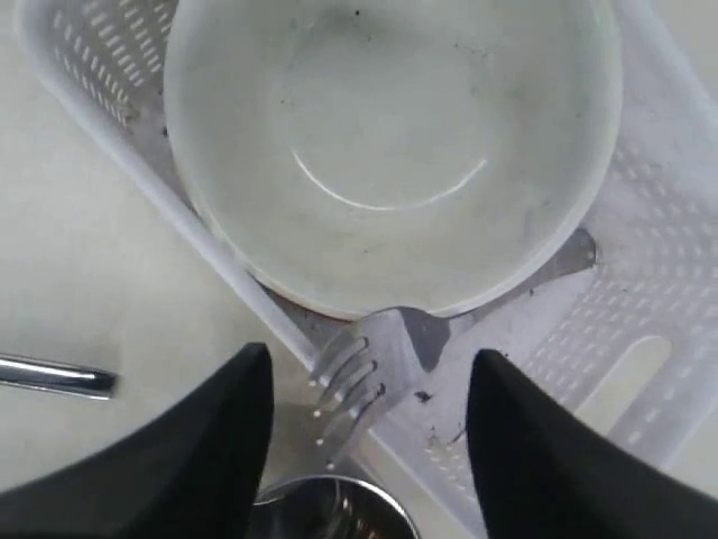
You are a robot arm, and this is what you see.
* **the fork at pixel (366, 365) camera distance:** 6.2in
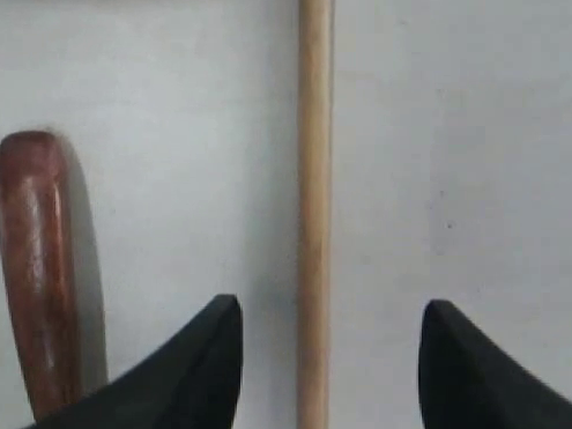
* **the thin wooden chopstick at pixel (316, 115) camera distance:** 5.3in
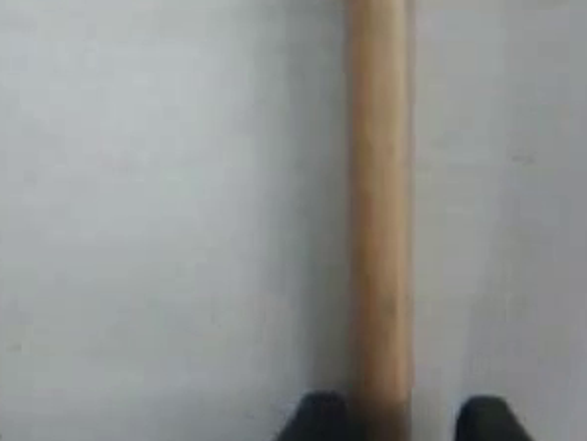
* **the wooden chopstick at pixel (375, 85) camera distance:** 4.5in
